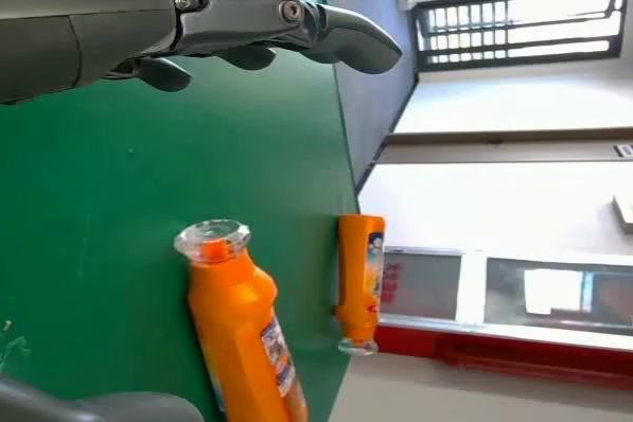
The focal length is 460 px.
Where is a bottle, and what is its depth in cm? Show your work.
Pixel: (361, 228)
Edge pixels: (339, 284), (379, 285)
Size in the image = √((379 - 339)² + (285 - 284)²) = 40 px
True size ≈ 5.8 cm
Depth = focal length · true size / size in the image = 460 · 5.8 / 40 = 66.7 cm
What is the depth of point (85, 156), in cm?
32.1
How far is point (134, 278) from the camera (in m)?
0.357
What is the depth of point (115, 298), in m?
0.340
